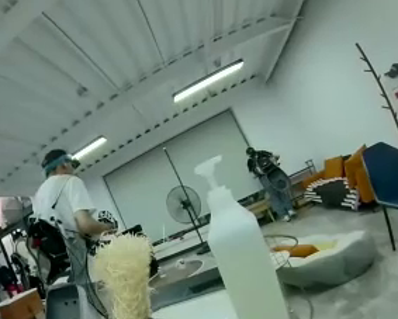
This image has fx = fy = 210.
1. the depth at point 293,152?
474 cm
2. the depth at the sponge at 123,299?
8 cm
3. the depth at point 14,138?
245 cm
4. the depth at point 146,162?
493 cm
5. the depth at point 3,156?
255 cm
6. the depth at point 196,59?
325 cm
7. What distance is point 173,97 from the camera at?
347 cm
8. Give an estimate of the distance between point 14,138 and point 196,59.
295 cm
